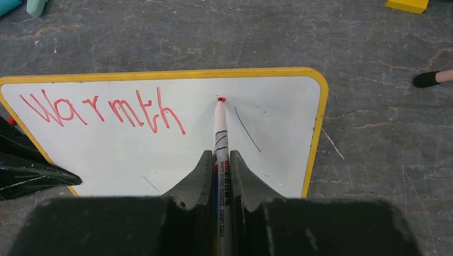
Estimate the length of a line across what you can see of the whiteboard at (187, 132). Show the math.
Real span ≈ 29.7 cm
Endpoints: (26, 132), (319, 132)
Span in pixels = 319 − 26 = 293 px
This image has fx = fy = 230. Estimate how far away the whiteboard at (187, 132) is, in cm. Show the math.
Distance = focal length × real span / span in pixels = 230 × 29.7 / 293 = 23.3 cm
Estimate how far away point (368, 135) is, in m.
0.318
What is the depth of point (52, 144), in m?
0.252
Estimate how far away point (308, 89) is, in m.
0.175
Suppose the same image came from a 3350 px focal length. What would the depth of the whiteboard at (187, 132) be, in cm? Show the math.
Distance = focal length × real span / span in pixels = 3350 × 29.7 / 293 = 339.6 cm
